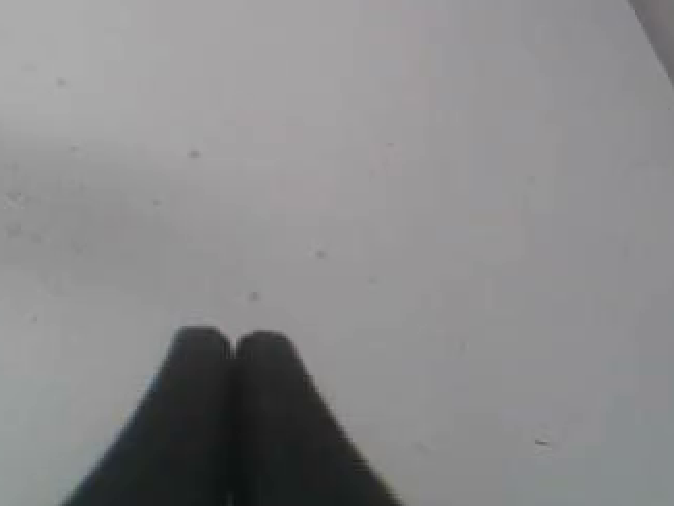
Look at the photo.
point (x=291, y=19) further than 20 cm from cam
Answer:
yes
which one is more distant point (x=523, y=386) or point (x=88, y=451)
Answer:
point (x=523, y=386)
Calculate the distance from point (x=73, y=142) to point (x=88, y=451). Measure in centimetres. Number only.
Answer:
14.2
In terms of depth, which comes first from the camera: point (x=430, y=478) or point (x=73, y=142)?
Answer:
point (x=430, y=478)
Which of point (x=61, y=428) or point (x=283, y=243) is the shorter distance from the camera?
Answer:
point (x=61, y=428)
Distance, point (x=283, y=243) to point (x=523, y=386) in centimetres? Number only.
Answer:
9.9
